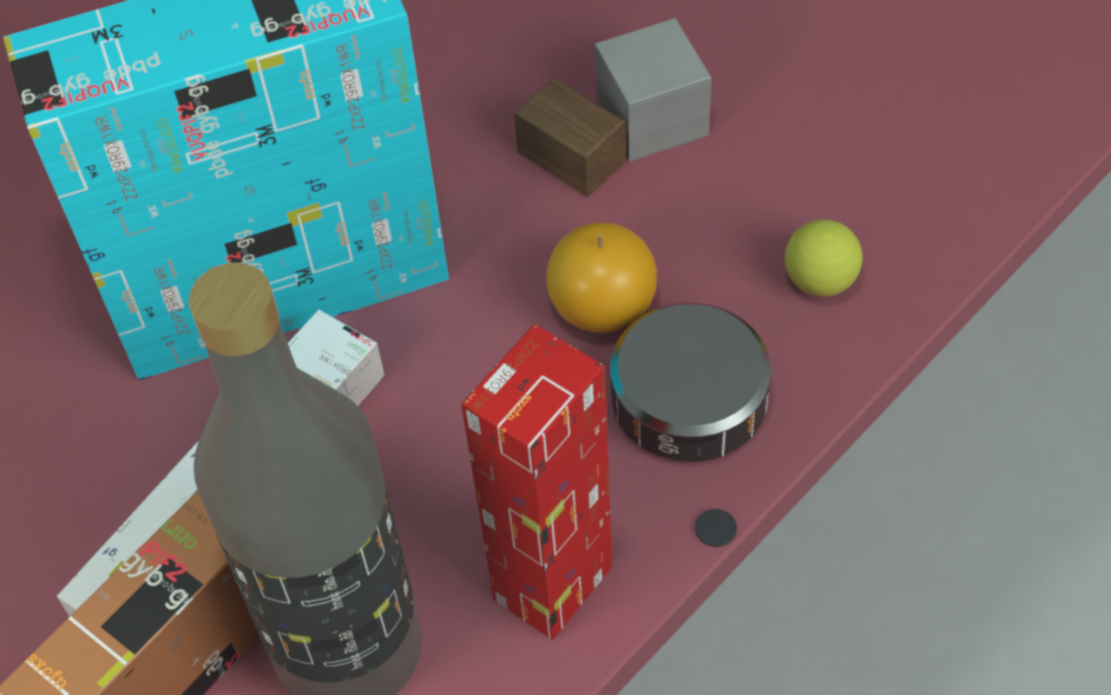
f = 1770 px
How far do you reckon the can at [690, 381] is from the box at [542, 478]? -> Around 8 inches.
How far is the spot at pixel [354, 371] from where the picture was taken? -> Around 37 inches.
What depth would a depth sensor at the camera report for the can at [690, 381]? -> Around 37 inches.
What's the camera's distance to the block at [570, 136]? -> Around 40 inches.
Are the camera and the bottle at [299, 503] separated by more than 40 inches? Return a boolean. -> False
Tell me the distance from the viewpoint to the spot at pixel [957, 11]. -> Around 44 inches.
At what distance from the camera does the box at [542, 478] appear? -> Around 30 inches.
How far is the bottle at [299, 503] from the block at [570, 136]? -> Around 15 inches.
